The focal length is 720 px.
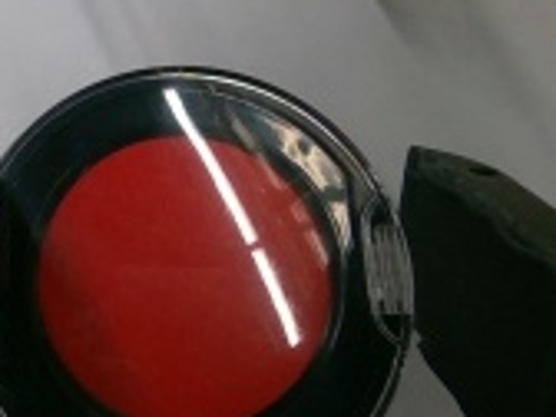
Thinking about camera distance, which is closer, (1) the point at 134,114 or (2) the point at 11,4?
(1) the point at 134,114

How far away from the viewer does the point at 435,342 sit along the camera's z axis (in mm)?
98

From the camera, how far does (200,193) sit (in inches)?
3.50

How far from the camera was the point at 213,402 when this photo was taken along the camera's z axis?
8.7 cm

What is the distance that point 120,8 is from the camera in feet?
0.53

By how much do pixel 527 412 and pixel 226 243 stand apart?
0.04m

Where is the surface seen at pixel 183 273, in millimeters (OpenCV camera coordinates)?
(-11, 8, 88)

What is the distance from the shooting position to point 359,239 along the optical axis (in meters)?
0.09

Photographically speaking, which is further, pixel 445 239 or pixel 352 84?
pixel 352 84

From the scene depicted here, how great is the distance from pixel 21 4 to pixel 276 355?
11.2cm

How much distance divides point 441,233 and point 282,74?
8.0 centimetres

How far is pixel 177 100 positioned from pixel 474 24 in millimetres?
107

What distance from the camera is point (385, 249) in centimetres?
9.2

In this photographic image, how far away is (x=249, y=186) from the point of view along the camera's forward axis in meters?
0.09

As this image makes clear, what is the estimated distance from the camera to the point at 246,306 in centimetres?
8.8

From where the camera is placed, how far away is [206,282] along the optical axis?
8.8 cm

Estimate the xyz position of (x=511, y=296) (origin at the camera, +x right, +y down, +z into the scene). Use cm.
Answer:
(2.3, 0.9, 8.3)

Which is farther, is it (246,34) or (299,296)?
(246,34)

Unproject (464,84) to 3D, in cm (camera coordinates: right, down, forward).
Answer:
(4.1, -2.8, 17.3)

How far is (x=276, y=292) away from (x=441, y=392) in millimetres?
81

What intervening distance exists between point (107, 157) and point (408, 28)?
0.10 m
